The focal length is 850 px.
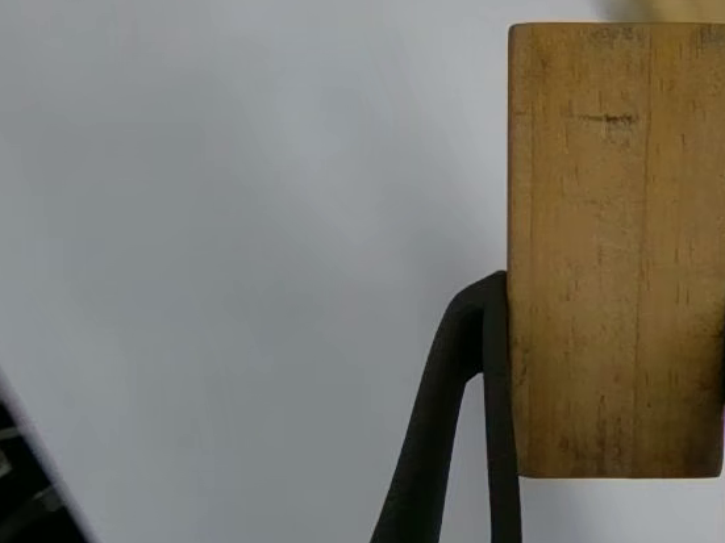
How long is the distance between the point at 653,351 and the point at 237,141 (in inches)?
7.01

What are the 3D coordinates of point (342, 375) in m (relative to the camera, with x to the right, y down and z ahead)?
(-0.005, 0.031, 0.256)

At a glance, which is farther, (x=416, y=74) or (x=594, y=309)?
(x=416, y=74)

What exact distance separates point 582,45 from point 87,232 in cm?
19.2

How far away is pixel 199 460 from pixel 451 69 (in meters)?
0.14

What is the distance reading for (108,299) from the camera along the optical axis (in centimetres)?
26.8

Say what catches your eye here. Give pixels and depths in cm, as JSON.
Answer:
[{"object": "rectangular building block", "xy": [621, 241], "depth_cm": 11.6}]

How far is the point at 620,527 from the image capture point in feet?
0.78

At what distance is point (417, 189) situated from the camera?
0.26 metres

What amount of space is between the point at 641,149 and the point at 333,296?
0.15 metres

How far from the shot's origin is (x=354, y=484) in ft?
0.83

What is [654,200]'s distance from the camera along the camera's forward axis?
11.4 centimetres

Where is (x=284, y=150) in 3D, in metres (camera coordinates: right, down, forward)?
(-0.021, -0.036, 0.267)

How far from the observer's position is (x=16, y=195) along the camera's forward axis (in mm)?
276

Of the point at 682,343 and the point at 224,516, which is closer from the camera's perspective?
the point at 682,343

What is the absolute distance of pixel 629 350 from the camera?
11.7cm

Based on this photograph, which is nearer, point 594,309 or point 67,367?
point 594,309

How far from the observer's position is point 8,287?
0.27m
